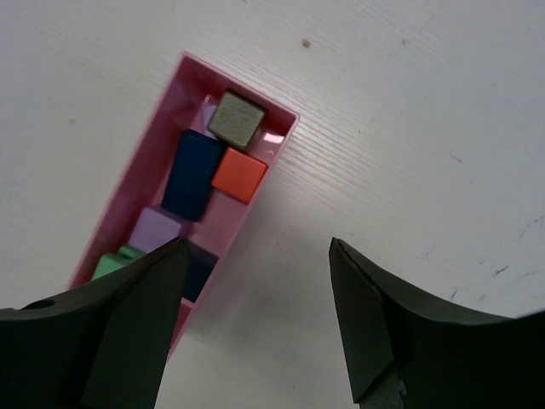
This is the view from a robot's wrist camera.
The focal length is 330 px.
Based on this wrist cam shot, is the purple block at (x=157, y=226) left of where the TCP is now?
Yes
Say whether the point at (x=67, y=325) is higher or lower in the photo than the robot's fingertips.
Lower
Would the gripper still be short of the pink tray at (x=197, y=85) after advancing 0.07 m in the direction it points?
Yes
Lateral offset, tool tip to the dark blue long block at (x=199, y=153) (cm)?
4.5 cm to the left
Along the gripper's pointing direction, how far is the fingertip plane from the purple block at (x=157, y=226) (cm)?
Approx. 5.4 cm
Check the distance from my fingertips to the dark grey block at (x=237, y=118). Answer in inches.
Approx. 3.8 in
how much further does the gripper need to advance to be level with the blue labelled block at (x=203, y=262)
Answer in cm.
Approx. 4.0 cm
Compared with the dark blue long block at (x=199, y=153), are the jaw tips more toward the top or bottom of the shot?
Bottom
